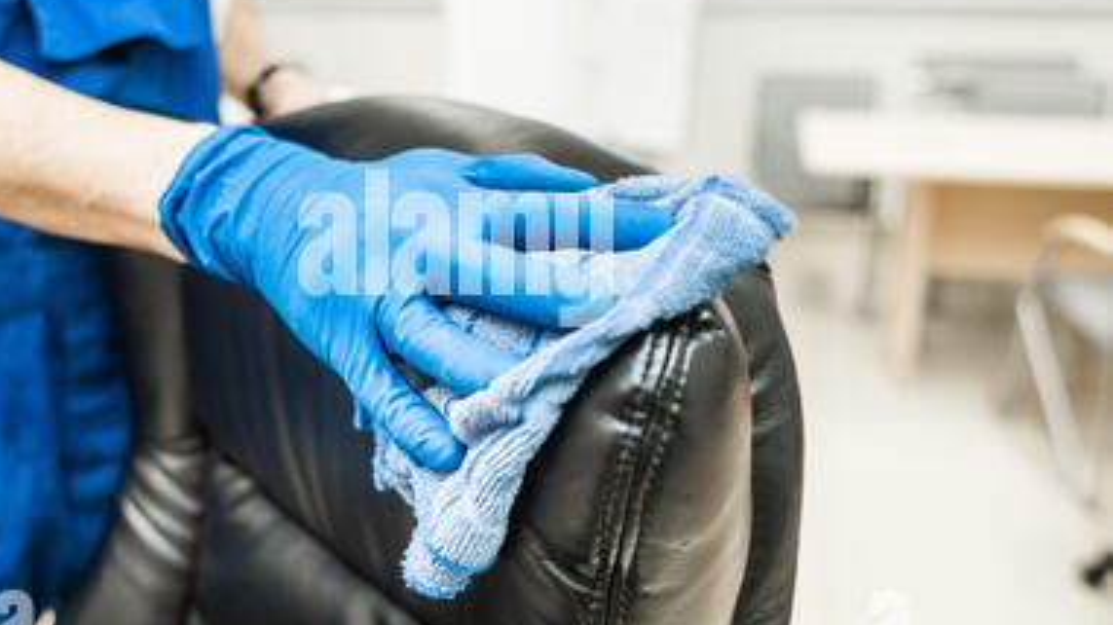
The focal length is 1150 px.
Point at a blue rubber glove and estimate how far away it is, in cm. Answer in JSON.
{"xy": [395, 255], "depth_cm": 55.1}
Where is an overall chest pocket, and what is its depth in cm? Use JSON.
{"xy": [127, 45], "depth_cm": 80.2}
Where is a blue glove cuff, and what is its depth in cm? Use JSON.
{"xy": [203, 194], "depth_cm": 61.9}
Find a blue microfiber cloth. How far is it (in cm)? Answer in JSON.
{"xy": [565, 366], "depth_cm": 47.5}
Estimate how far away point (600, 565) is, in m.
0.502
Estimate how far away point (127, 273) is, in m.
0.797
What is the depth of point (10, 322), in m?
0.761
